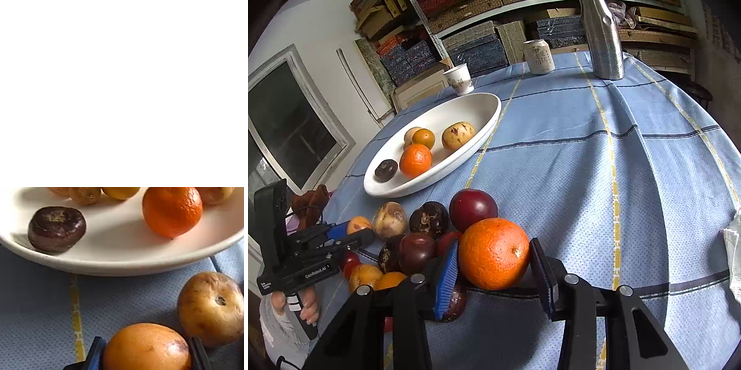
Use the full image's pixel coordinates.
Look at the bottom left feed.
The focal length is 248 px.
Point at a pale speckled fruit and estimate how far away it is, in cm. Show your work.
Position in the image: (213, 308)
Edges: (195, 274), (227, 344)
Size in pixels = sqrt((227 - 195)^2 + (344 - 274)^2) = 77 px
Actual size ≈ 4.3 cm
Distance = focal length * actual size / size in pixels = 248 * 4.3 / 77 = 13.8 cm
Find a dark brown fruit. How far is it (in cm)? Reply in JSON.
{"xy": [57, 229], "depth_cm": 16.0}
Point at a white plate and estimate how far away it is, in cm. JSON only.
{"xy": [230, 243], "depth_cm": 14.7}
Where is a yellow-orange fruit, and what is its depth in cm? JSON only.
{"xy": [146, 362], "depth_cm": 9.7}
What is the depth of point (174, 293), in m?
0.168
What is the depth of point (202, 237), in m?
0.191
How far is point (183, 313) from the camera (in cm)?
13.4
